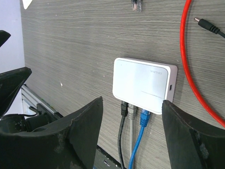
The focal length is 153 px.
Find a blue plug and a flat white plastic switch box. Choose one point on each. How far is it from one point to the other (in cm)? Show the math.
Blue plug: pixel (144, 117), depth ≈ 23.9 cm
Flat white plastic switch box: pixel (141, 84), depth ≈ 22.4 cm
Gap across the image ≈ 5.1 cm
Depth gap = 23.9 - 22.4 = 1.5 cm
Total distance = sqrt(gap across the image^2 + depth gap^2) = sqrt(5.1^2 + 1.5^2) = 5.3 cm
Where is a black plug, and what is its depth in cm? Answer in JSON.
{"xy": [124, 108], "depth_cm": 26.7}
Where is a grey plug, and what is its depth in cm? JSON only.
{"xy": [133, 111], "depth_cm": 25.4}
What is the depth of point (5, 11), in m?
0.578
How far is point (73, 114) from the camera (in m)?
0.103
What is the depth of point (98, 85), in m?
0.329
